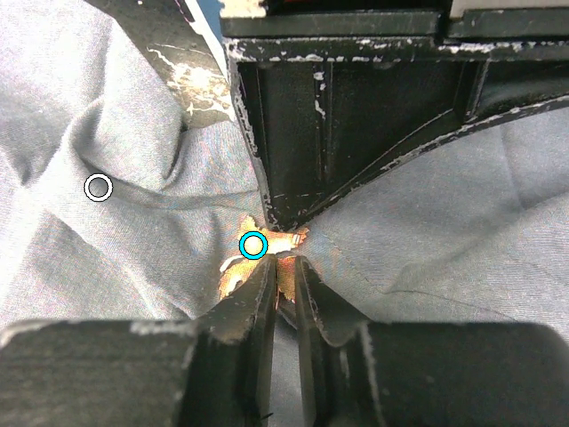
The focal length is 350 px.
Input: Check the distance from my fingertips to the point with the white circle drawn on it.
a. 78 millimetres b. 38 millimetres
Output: a
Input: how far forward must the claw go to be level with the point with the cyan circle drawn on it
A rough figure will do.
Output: 6 millimetres
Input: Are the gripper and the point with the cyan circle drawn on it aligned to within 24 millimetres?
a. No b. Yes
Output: b
